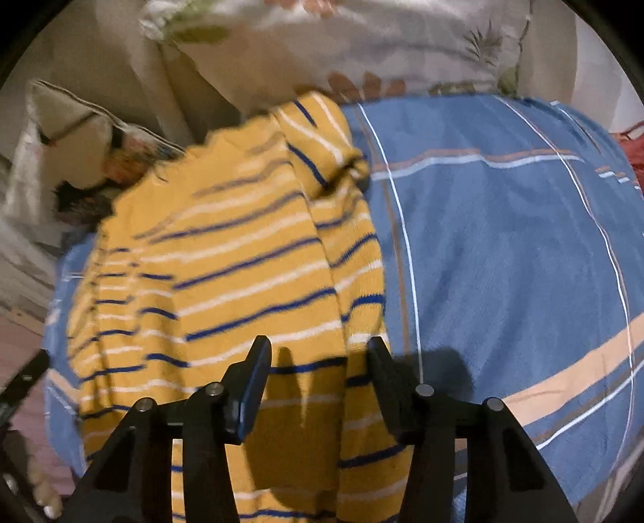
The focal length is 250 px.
Which is the far one, the spot at x=169, y=290 or the spot at x=444, y=283?
spot at x=169, y=290

camera to the spot at x=487, y=110 distance pls
(in cm) Digits only.
21.0

The spot at x=407, y=411 and the spot at x=242, y=306: which of them is farther from the lens?
spot at x=242, y=306

The spot at x=332, y=277 from the spot at x=487, y=110, distance? (in cm) Digits only.
30.3

What is the depth value of the spot at x=332, y=277? (in cm) Digits only.
15.5

Estimate how far from the lens the spot at x=403, y=414 is. (in cm) Digits only.
6.9

